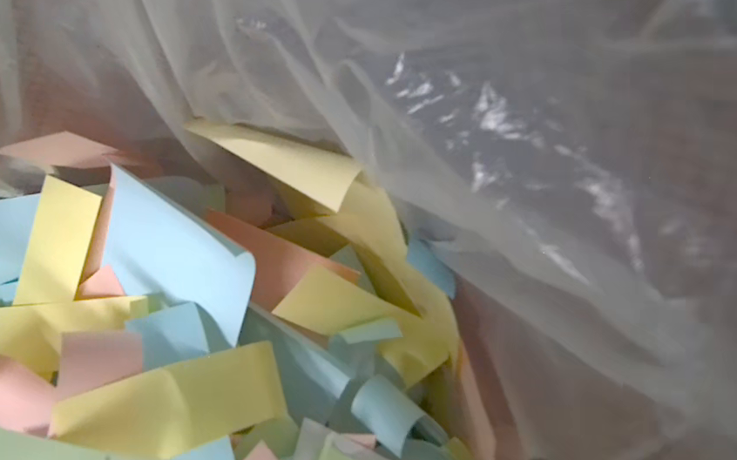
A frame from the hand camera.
Comparing how far the surface at (150, 249) and the surface at (720, 206) are from the camera, the nearer is the surface at (720, 206).
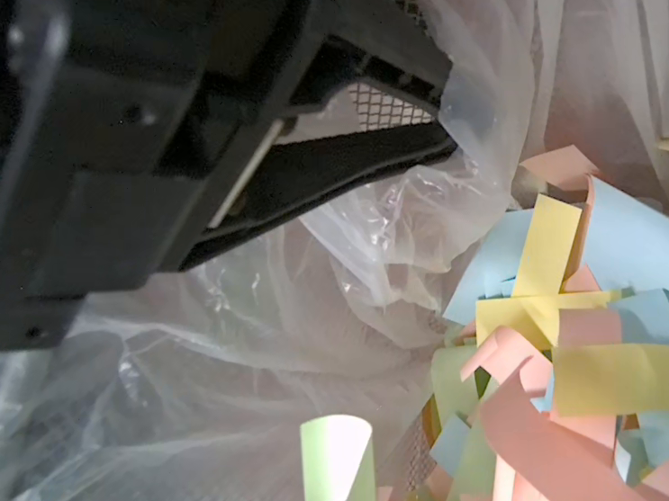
Comparing how far the surface at (127, 236) and the surface at (598, 309) are from the camera, the nearer is the surface at (127, 236).
